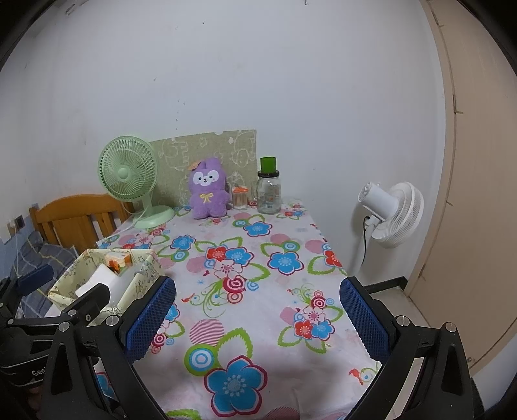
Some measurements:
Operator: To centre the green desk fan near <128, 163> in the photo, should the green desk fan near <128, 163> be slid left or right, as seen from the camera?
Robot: right
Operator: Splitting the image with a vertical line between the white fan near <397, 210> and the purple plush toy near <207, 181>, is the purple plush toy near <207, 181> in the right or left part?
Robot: left
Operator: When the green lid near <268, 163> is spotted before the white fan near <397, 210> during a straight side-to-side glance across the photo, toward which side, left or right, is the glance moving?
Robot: right
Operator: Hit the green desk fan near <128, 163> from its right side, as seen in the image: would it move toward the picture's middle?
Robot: no
